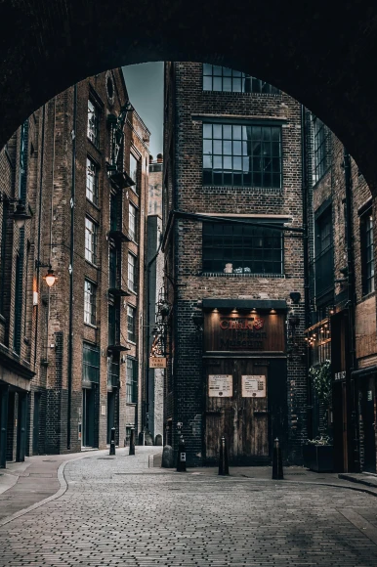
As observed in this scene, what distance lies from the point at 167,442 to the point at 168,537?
48.7 feet

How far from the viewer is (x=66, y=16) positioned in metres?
11.1

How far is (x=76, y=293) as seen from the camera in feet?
110

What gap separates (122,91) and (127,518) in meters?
36.6

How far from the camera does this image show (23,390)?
72.6 ft

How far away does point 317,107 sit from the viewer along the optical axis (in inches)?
518

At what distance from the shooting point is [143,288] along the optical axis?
47394 mm

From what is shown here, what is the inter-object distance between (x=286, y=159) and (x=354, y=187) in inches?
243

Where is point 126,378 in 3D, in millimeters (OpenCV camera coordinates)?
(-3619, 5556, 42984)

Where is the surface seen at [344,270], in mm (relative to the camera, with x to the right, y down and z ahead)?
(3649, -306, 17364)

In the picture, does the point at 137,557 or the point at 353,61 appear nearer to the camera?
the point at 137,557

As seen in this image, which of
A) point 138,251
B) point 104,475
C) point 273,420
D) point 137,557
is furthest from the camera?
point 138,251

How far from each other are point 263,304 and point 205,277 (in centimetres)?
187

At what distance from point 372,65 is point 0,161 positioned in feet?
32.2

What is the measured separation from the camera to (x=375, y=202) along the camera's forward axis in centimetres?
1360

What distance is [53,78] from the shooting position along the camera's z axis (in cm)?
1229

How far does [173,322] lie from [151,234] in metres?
30.6

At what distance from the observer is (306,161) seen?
74.9 ft

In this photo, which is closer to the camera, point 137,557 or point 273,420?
point 137,557

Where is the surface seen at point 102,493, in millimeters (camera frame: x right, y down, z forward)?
(-1580, 3827, 13369)

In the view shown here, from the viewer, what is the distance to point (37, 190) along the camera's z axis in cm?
2845

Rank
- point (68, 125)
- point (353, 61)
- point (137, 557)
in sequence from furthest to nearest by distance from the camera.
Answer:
point (68, 125)
point (353, 61)
point (137, 557)

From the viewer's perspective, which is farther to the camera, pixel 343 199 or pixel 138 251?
pixel 138 251
